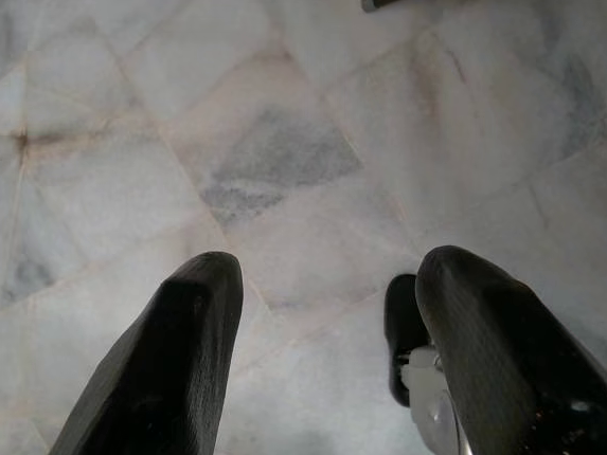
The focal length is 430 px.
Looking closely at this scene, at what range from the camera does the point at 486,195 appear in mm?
668

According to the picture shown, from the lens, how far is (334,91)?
0.71 meters

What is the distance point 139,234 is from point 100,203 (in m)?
0.09

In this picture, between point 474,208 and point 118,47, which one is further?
point 118,47

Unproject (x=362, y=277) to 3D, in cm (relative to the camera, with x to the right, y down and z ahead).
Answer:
(9.4, 8.1, 68.1)

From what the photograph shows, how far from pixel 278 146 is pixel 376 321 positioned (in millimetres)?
327

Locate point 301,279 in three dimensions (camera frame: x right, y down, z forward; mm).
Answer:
(-3, 86, 693)

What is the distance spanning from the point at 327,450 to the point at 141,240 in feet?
1.52

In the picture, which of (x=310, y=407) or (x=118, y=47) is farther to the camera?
(x=118, y=47)

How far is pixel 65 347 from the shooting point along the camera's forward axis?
0.74 metres

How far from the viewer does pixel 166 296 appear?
71 millimetres

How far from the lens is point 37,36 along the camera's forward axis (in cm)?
81.8

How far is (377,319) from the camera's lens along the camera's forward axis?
67.2cm

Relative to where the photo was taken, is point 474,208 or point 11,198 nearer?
point 474,208

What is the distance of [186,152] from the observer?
0.74m

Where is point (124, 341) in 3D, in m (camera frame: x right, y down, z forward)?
(-0.028, 0.018, 0.065)

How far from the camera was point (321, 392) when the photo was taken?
674mm

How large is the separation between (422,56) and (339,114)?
0.538 ft

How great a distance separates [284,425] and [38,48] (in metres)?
0.82

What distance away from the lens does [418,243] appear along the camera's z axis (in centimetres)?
67.4

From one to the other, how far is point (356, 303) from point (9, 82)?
769 millimetres
